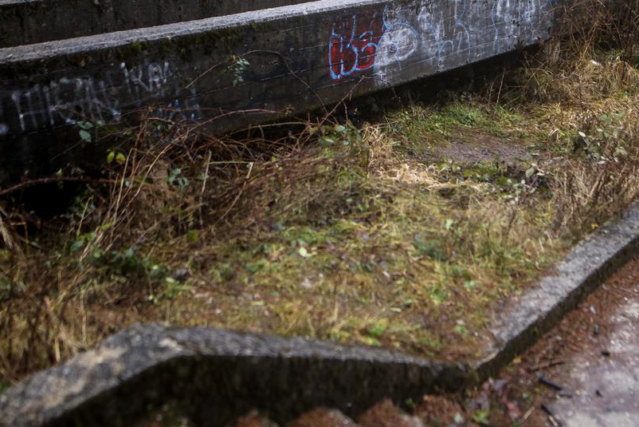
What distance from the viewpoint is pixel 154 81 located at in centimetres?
473

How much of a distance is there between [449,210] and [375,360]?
1.73 meters

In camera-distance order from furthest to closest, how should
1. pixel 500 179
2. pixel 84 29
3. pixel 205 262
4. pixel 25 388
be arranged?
1. pixel 84 29
2. pixel 500 179
3. pixel 205 262
4. pixel 25 388

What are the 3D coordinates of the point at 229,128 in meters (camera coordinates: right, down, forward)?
(-0.64, -0.61, 5.23)

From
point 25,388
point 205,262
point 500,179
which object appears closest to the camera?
point 25,388

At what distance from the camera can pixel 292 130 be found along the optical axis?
571cm

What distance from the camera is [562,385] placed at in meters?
3.28

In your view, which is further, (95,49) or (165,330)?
(95,49)

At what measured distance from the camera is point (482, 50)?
22.6 ft

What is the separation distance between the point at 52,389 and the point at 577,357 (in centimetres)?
232

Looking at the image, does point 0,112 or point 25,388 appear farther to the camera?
point 0,112

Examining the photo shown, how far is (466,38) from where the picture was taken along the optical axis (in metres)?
6.69

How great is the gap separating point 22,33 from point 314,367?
15.5 feet

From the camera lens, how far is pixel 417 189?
473 centimetres

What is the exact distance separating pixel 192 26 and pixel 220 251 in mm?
1940

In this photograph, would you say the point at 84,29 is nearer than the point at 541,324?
No

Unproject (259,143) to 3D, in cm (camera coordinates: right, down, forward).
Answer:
(-43, -52, 538)

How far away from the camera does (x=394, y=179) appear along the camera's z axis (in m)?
4.79

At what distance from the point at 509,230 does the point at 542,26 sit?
13.6 feet

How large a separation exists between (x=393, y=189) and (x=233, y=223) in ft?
3.70

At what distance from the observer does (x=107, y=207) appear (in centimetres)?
413

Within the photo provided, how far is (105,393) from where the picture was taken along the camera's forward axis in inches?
85.3

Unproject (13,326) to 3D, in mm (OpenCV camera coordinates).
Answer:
(-1125, 406, 2844)
